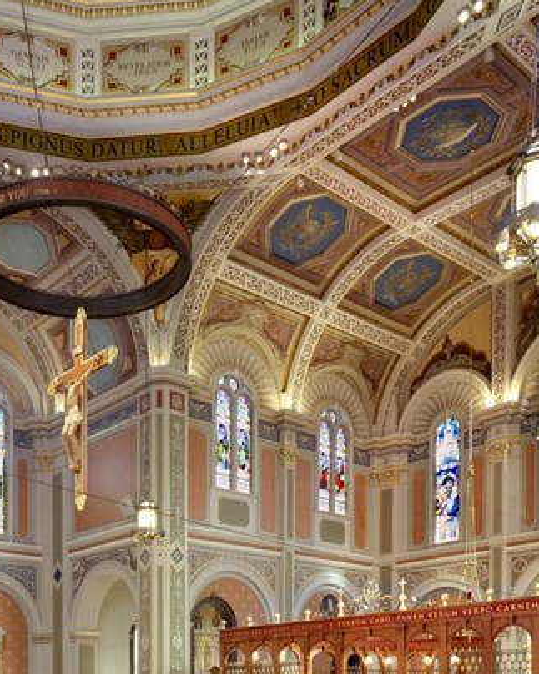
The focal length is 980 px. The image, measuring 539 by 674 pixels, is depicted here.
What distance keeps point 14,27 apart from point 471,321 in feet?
37.0

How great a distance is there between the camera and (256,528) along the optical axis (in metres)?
19.1

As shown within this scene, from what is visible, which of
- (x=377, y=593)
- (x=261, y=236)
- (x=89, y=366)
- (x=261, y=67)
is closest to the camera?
(x=89, y=366)

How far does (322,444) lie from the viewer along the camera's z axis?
21535 millimetres

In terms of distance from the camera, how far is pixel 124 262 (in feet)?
57.0

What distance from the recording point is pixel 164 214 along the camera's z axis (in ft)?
37.8

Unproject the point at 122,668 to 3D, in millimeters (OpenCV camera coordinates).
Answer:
(-3010, 6794, 19792)

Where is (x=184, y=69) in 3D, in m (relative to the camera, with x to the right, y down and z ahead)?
(-1.39, -4.36, 15.98)

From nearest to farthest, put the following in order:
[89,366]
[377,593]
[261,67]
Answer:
1. [89,366]
2. [261,67]
3. [377,593]

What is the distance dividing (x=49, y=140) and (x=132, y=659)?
1076 cm

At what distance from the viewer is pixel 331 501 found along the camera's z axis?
21.4m

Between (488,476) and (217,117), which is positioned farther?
(488,476)

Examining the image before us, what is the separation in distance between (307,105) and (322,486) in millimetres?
9329

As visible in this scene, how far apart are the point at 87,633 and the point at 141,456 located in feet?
12.6

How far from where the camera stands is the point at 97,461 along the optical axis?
1904 cm

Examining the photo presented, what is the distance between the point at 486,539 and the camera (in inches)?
784

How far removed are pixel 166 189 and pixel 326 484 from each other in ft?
26.3

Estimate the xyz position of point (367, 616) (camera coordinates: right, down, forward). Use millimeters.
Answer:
(1513, 4309, 15070)

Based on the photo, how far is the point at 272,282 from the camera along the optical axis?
19.1 meters

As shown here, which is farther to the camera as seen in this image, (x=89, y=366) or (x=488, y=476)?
(x=488, y=476)

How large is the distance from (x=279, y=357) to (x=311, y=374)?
1152 mm

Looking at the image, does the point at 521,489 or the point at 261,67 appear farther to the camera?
the point at 521,489

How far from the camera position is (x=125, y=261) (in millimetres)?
17352
